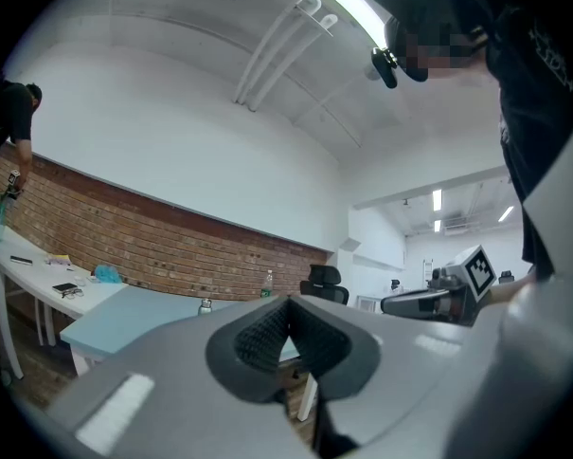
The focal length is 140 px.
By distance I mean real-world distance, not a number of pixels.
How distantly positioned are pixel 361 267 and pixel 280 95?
295.1 centimetres

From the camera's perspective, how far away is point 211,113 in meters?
1.044

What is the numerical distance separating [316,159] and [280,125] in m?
0.673

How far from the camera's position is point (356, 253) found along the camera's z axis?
2.183 metres

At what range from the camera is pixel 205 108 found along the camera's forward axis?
3.311 feet

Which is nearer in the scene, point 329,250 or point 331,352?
point 331,352

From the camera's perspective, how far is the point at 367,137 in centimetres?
185.5

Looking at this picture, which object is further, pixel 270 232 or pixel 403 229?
pixel 403 229

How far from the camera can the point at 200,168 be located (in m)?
0.971

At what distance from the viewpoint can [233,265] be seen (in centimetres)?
117.6

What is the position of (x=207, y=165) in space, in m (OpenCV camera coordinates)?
(-0.627, -0.510, 1.012)

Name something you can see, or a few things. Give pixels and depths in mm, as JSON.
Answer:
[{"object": "bottle", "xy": [206, 307], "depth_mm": 613}]

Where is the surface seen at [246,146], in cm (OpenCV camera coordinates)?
(-38.2, -79.6, 124.4)

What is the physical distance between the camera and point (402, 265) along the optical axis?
4.271 metres

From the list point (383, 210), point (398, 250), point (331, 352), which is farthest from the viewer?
point (398, 250)

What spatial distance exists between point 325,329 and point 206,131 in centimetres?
149.3

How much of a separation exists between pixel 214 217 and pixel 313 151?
63.50 inches

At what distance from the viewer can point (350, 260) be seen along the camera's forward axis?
1957 mm
